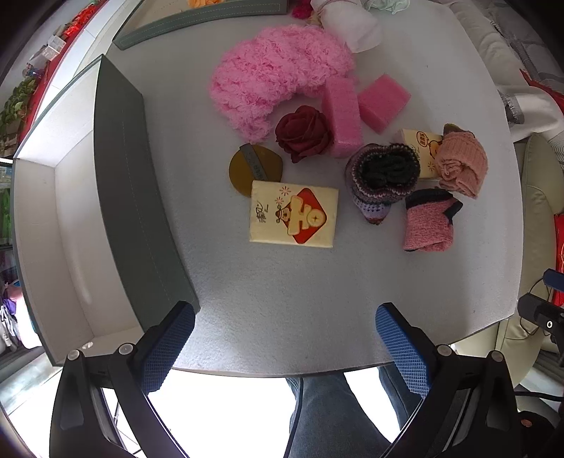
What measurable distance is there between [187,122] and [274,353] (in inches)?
10.78

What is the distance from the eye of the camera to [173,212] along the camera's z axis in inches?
8.02

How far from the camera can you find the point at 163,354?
70mm

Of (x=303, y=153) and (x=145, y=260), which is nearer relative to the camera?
(x=145, y=260)

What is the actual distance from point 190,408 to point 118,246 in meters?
1.213

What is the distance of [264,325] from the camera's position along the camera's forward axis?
0.213 m

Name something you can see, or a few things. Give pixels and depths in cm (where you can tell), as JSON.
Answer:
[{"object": "grey box", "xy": [116, 197]}, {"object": "fluffy pink scarf", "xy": [275, 73], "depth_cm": 14.2}, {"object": "pink sock", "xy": [428, 221], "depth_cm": 17.4}, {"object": "tissue pack", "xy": [294, 217], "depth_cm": 18.4}, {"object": "rose", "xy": [302, 132], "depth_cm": 16.6}, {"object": "tabletop", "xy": [282, 299], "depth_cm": 21.3}]

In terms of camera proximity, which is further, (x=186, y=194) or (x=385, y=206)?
(x=186, y=194)

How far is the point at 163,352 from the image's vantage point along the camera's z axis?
0.071m

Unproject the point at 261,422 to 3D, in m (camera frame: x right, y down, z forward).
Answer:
(-0.121, 0.961, 0.848)

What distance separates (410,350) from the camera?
6.7 centimetres

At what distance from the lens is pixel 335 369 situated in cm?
21.9

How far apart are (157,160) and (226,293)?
163mm

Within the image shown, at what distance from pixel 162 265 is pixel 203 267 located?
0.049 metres

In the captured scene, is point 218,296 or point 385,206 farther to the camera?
point 218,296

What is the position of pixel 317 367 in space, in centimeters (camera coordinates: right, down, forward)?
(3.8, 14.6, 21.8)

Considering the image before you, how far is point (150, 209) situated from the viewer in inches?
6.83

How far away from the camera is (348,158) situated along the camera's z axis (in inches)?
8.13
